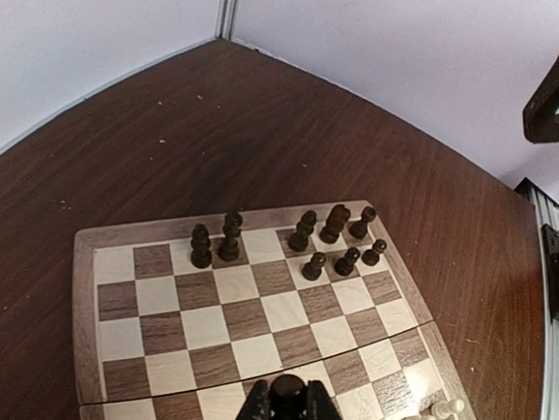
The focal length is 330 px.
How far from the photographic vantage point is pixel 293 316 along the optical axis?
0.236 meters

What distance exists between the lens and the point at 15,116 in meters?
0.321

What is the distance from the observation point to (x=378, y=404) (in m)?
0.201

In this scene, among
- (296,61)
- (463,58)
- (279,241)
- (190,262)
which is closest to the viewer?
(190,262)

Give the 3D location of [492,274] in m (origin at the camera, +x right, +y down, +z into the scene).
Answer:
(0.269, 0.078, 0.345)

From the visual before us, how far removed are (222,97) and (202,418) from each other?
41.0 centimetres

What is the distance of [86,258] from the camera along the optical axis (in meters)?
0.227

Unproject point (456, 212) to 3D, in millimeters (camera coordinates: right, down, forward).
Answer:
(243, 1, 404)

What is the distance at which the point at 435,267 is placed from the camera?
33.1 centimetres

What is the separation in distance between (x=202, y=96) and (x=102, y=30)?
7.53 inches

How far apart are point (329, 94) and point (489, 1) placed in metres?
0.326

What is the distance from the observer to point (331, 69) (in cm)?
59.8

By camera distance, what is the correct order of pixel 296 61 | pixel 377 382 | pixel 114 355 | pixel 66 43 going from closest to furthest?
pixel 114 355, pixel 377 382, pixel 66 43, pixel 296 61

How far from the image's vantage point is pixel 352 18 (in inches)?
20.35

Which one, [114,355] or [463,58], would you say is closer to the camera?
[114,355]

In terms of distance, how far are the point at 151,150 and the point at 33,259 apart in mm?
179

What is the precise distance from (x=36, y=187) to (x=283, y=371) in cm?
31.0

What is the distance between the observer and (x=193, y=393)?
0.602 feet

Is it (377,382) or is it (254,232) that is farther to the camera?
(254,232)

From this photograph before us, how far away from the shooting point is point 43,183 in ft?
0.953

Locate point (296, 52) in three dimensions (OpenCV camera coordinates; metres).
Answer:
(0.033, -0.321, 0.614)

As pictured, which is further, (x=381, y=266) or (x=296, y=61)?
(x=296, y=61)

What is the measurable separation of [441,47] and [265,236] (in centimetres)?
45.8
